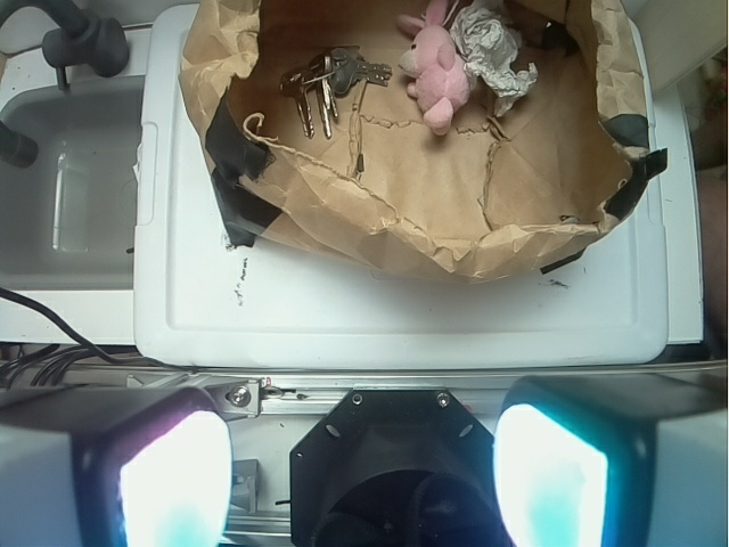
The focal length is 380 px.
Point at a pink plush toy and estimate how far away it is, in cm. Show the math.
Pixel: (441, 86)
Edge pixels: (409, 75), (462, 60)
Size in pixels = √((462 - 409)² + (75 - 60)²) = 55 px
Physical size ≈ 3.9 cm
Depth = focal length × physical size / size in pixels = 380 × 3.9 / 55 = 26.9 cm
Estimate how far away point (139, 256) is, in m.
0.288
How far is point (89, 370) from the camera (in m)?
0.288
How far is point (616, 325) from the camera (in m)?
0.273
